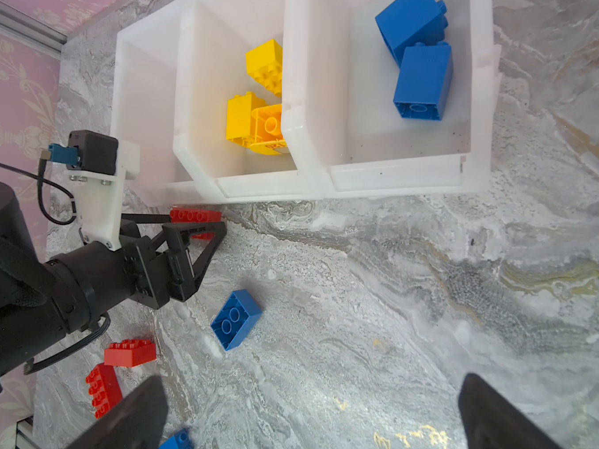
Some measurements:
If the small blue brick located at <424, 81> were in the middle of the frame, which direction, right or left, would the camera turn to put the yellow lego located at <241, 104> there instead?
left
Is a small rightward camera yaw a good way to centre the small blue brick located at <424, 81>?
yes
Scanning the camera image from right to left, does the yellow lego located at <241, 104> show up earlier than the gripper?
no
